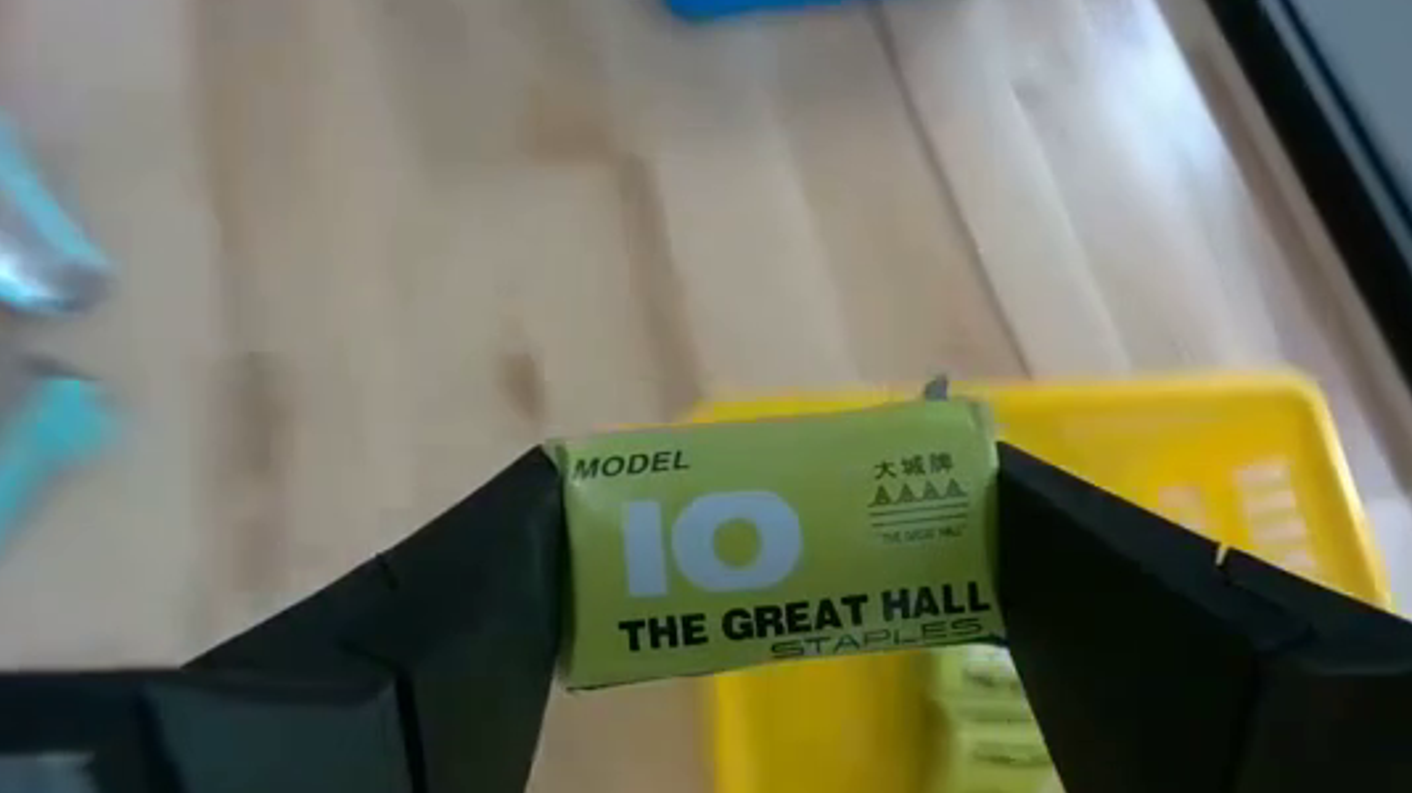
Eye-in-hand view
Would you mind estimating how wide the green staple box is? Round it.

1 inch

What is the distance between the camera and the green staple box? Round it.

4 inches

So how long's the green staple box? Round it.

2 inches

